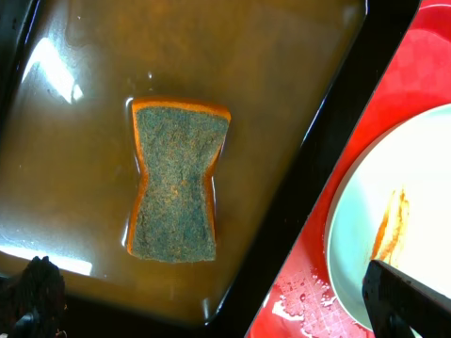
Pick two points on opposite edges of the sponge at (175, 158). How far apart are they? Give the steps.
True size ≈ 9.3 cm
Edge pixels: (164, 262), (182, 101)
Apparent size = √((182 - 164)² + (262 - 101)²) = 162 px
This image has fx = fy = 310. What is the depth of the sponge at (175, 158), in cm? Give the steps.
Distance = focal length · true size / apparent size = 310 · 9.3 / 162 = 17.8 cm
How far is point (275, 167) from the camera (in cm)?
20.5
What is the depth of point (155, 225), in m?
0.176
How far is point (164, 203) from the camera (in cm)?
17.2
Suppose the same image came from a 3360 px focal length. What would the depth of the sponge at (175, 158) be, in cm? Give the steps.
Distance = focal length · true size / apparent size = 3360 · 9.3 / 162 = 192.9 cm
